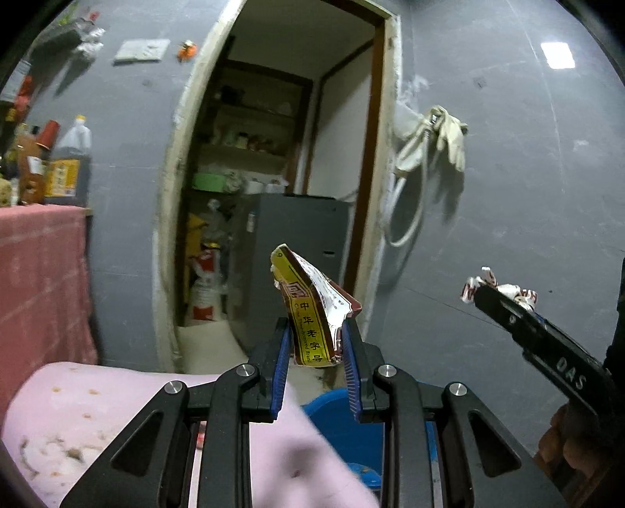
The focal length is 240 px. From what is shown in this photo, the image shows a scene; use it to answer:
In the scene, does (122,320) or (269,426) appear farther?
(122,320)

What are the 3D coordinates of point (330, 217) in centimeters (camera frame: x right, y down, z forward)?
(8.3, -22.8, 120.1)

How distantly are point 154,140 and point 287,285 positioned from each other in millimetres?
640

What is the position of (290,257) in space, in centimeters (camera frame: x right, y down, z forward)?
(-1.2, -0.2, 11.7)

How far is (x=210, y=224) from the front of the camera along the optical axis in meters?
1.52

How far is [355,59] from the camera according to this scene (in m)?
1.24

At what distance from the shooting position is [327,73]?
157.7 cm

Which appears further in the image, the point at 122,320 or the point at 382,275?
the point at 382,275

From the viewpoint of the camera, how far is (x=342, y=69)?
4.569 ft

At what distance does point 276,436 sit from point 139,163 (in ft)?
2.20

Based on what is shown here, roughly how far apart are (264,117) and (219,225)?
1030mm

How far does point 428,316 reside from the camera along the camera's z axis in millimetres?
762

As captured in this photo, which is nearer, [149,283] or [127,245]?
[127,245]

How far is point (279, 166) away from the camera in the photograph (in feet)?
6.27

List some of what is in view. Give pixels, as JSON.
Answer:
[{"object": "pink cloth-covered table", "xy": [98, 406]}]

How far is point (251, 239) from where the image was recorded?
1073mm

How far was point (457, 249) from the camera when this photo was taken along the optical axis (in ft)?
2.22

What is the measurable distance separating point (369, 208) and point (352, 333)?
0.83 m
